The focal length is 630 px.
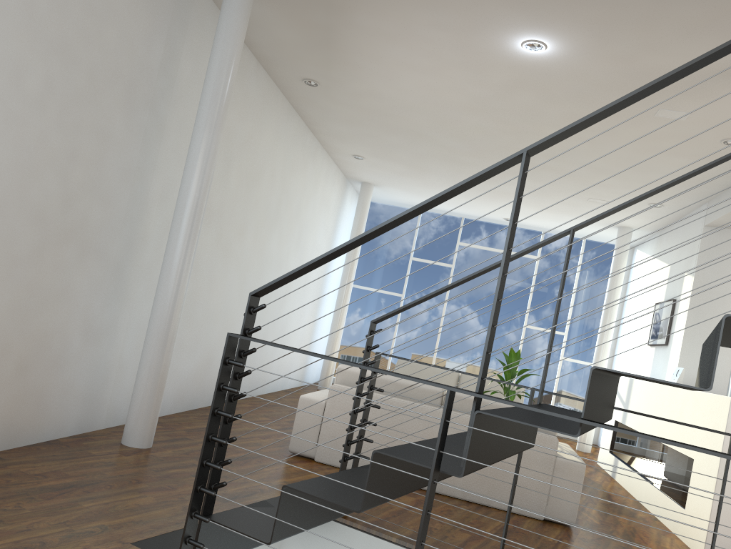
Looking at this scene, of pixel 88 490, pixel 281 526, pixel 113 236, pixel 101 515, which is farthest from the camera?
pixel 113 236

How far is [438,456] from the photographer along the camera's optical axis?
1.54m

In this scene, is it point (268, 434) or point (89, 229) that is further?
point (268, 434)

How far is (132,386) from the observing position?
11.5ft

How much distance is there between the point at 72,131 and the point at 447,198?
176 centimetres

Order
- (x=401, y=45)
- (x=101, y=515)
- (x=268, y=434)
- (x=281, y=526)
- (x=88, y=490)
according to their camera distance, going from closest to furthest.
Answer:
(x=281, y=526) → (x=101, y=515) → (x=88, y=490) → (x=401, y=45) → (x=268, y=434)

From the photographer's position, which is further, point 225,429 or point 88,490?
point 88,490

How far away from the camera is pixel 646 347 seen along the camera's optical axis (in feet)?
20.4

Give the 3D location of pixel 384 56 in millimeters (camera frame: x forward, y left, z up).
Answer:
(3787, -113, 1400)

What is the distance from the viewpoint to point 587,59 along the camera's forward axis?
10.8 ft

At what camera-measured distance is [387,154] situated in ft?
19.2

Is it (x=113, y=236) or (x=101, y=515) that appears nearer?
(x=101, y=515)

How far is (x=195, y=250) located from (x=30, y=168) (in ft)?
2.96

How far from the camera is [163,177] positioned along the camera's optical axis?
3399mm

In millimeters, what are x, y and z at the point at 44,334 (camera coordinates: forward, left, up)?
(2712, 1375, -188)

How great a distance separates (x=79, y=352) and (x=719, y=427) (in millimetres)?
3276

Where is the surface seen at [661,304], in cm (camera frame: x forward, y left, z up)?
(594, -278, -13)

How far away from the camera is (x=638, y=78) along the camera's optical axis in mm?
3382

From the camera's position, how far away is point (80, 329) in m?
2.95

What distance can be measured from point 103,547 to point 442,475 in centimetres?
112

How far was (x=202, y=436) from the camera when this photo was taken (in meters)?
3.61

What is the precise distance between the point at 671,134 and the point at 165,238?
319 cm

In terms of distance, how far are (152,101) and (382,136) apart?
2.55 metres
